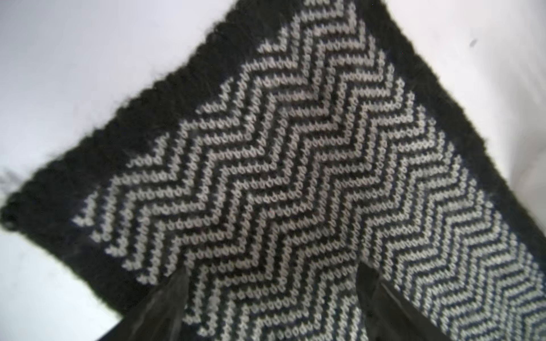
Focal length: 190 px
- For the log: distance between the spot at pixel [110, 149] and the spot at pixel [363, 59]? Measure in centimeters. No need to be exact. Leave out the unit.
= 13
- Estimate the distance between the camera and the spot at pixel [363, 59]. Measure in centimeters. No need to be exact. Leave out the unit.
= 10
- How far away from the viewer does the spot at pixel [281, 248] sit? Measure in centimeters. No need to be exact. Leave out the unit.
= 10
- distance from camera to the spot at pixel [189, 128]? Measure in centimeters. No need to be exact. Leave out the unit.
= 9
- What distance is the spot at pixel [321, 260] from the camera at? Measure in centimeters. No need to be exact. Leave out the unit.
= 10
- Not the pixel distance, the real one: how far is the spot at pixel [281, 248] from the spot at pixel [199, 284]? Measure in centimeters. No need to be exact. Leave out the unit.
= 4
- Looking at this photo, what's the depth of the spot at pixel [340, 87]? Measure in centimeters. No need to be exact. Leave out the unit.
= 10
